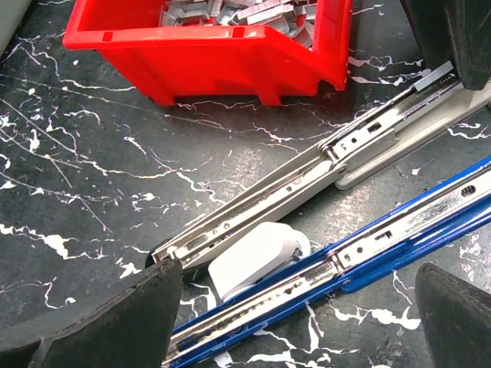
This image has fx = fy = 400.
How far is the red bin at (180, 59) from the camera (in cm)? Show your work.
Physical size ~ 16.5 cm
Edge pixels: (100, 52), (347, 52)
Size in the image = 347 - 100 = 247 px
Distance = focal length * physical size / size in the image = 400 * 16.5 / 247 = 26.7 cm
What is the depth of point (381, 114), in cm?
25.2
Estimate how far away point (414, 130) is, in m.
0.262
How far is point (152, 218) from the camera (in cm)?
29.7
